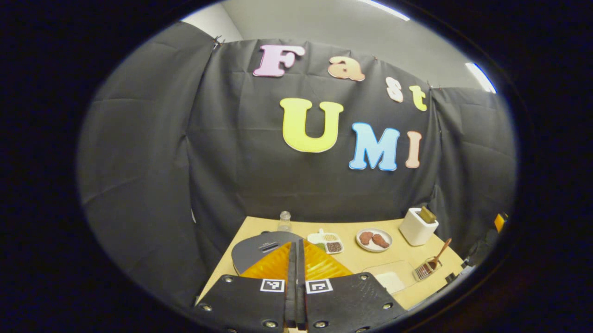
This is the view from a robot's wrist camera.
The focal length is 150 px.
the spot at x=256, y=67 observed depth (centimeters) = 63.7
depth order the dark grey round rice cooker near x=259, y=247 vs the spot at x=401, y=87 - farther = spot at x=401, y=87
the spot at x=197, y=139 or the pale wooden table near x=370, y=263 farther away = spot at x=197, y=139
